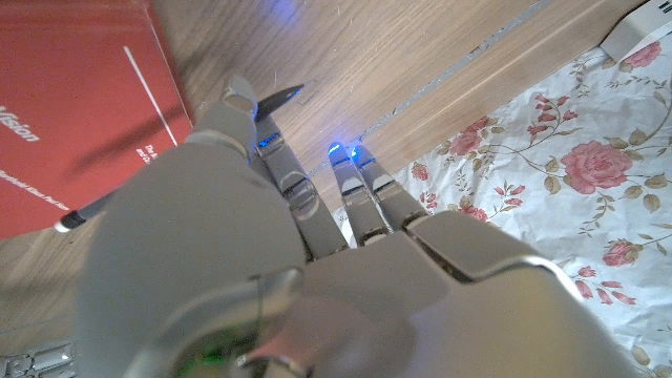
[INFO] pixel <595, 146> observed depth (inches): 15.5
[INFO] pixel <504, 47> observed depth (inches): 12.0
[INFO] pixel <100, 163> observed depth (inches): 6.1
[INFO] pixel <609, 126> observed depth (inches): 15.6
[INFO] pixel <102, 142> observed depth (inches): 5.6
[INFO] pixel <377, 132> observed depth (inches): 14.2
